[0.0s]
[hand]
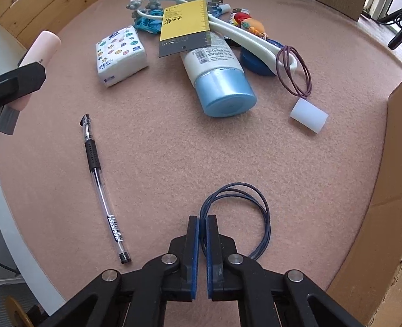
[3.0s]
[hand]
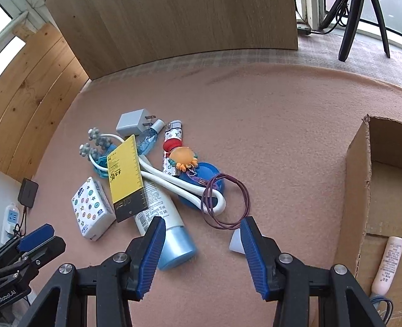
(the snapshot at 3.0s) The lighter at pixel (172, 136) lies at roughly 239 mm from the camera.
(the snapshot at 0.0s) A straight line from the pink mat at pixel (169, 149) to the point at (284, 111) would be 101 mm long.
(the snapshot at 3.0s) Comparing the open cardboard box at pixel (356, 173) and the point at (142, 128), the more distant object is the point at (142, 128).
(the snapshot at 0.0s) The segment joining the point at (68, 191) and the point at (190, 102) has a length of 145 mm.
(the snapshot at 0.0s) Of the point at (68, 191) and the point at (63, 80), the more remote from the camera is the point at (63, 80).
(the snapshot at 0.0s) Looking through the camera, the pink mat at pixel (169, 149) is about 152 mm away.
